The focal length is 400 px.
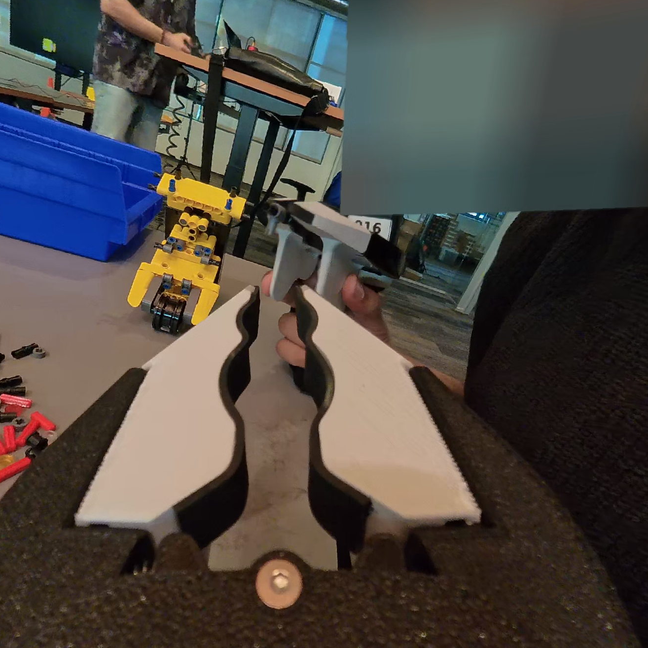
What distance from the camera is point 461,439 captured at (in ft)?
0.264

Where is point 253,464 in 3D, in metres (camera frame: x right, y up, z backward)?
(-0.043, -0.084, -0.231)

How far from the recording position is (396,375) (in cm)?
9.6

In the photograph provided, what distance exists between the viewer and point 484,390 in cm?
26.6

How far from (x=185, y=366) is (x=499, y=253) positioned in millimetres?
290

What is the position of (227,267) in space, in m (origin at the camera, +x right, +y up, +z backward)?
(-0.133, 0.077, -0.534)

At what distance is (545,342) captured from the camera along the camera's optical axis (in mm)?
231

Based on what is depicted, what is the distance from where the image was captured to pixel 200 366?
3.64 inches

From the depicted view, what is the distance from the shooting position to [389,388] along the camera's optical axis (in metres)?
0.091

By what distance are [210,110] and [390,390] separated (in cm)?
163.1

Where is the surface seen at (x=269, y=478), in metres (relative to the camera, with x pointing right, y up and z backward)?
(-0.032, -0.090, -0.227)

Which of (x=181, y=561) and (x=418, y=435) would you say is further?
(x=418, y=435)

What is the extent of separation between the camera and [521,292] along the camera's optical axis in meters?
0.275

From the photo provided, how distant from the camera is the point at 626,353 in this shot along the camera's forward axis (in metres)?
0.189

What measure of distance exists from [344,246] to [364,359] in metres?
0.153

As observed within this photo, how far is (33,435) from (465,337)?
11.124 ft

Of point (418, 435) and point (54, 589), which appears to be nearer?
point (54, 589)

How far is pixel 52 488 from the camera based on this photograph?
2.46 inches

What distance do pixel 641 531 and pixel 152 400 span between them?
0.182 m

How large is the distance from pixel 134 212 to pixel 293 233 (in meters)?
0.271
